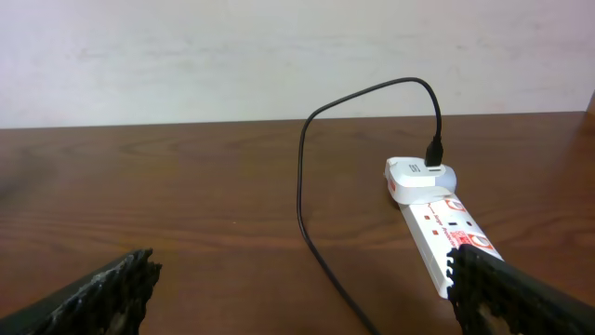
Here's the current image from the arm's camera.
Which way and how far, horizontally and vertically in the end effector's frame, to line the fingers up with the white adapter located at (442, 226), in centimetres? Right 15 centimetres / down 11 centimetres.
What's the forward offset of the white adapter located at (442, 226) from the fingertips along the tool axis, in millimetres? Around 175 millimetres.
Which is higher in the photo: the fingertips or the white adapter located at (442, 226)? The white adapter located at (442, 226).
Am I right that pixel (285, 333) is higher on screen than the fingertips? No.
